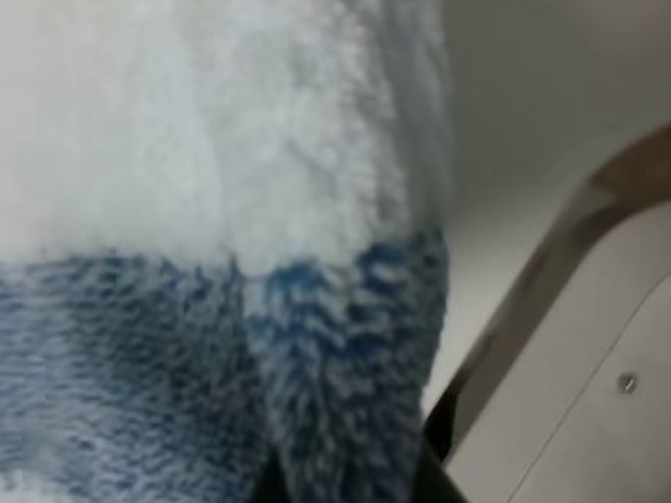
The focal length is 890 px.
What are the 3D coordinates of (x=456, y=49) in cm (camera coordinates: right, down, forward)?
(3.0, -5.0, 22.5)

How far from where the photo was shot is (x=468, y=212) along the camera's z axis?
23.3 cm

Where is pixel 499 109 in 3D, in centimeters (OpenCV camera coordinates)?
(4.2, -3.6, 23.0)

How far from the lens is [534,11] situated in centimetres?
22.7

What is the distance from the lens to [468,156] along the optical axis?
231mm

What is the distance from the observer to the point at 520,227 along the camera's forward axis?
23.6 cm

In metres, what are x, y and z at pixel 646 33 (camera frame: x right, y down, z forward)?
(0.078, -0.055, 0.231)

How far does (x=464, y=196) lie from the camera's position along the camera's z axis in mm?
232

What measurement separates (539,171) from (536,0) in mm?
42

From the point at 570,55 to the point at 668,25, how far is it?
0.085 ft

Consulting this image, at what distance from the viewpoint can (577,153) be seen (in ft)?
0.768

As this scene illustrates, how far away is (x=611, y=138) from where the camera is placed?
0.235 m

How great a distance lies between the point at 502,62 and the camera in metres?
0.228

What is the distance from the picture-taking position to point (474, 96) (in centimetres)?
22.8
